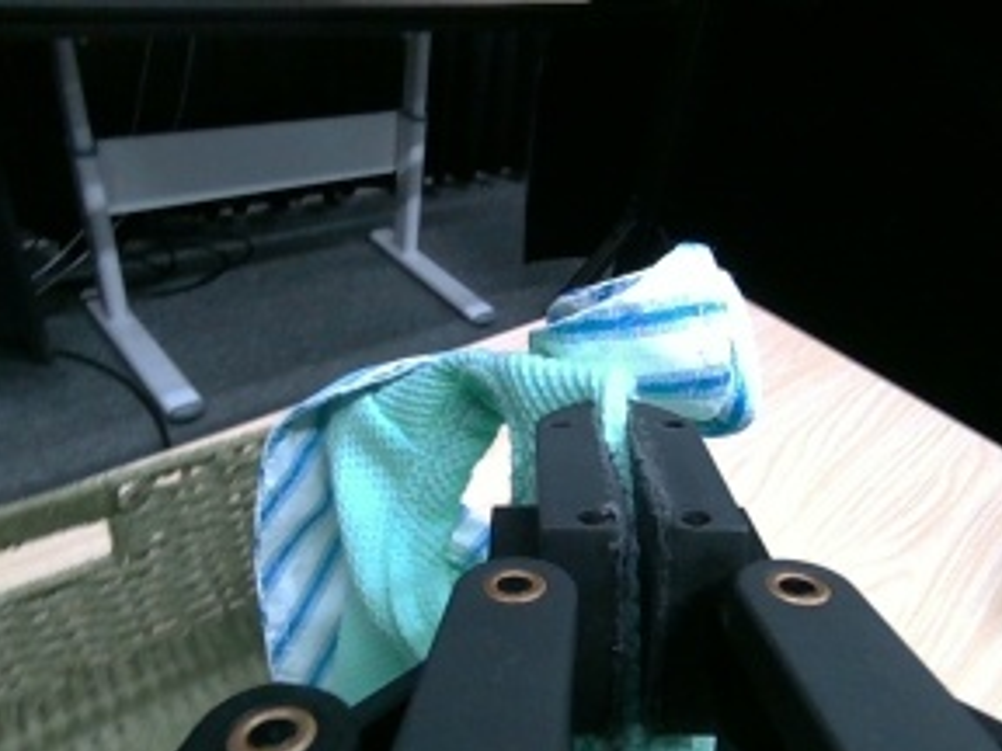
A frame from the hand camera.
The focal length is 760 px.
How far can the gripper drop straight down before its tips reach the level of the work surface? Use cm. 28 centimeters
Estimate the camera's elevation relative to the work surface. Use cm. 35 centimeters
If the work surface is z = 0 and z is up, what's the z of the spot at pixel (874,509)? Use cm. 0 centimeters
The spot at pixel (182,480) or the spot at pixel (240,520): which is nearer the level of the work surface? the spot at pixel (240,520)
